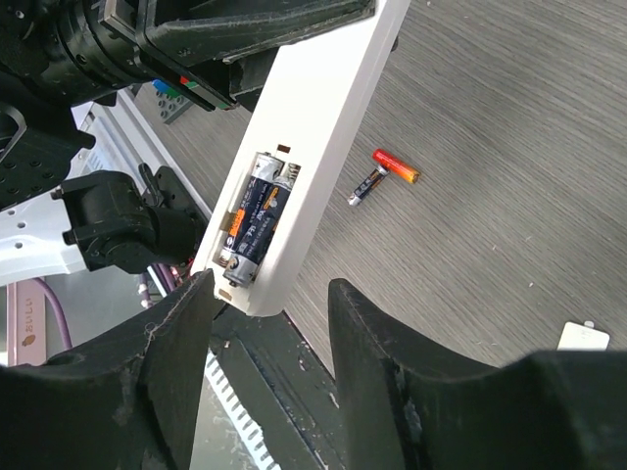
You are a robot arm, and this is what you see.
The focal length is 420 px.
Operator: Say the depth of the point at <336, 267>. (Unit: cm) A rough figure will do.
Robot: 39
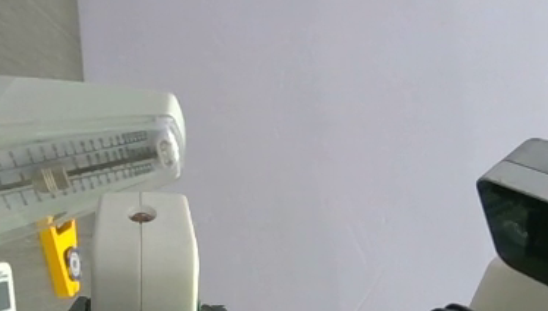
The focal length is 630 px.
Operator: Say the depth of the point at <223, 272>. (Unit: cm) A rough figure will do.
Robot: 86
